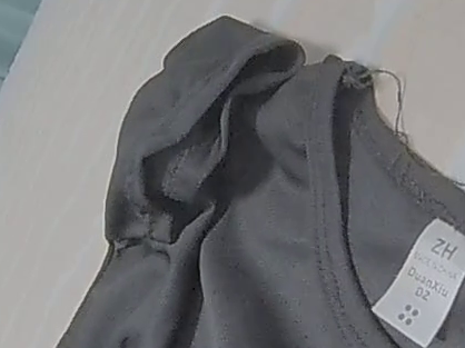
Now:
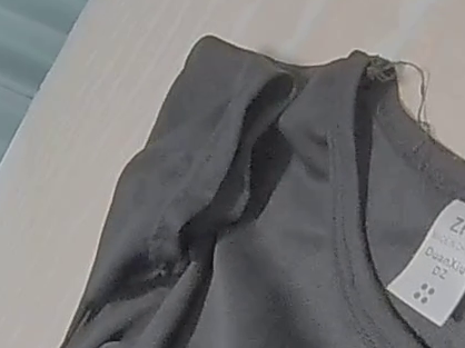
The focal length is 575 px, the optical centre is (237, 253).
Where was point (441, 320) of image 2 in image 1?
[425, 342]
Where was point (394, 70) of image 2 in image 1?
[370, 78]
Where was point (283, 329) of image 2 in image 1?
[272, 342]
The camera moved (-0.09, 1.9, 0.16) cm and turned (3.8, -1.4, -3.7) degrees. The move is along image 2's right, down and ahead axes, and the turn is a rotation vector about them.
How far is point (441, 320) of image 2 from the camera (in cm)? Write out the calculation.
Same point in image 1: (425, 342)
Lens distortion: too large to triangulate
Depth ≈ 14.6 cm
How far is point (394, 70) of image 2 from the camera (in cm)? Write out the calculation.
Same point in image 1: (370, 78)
Lens distortion: too large to triangulate
Depth ≈ 20.0 cm
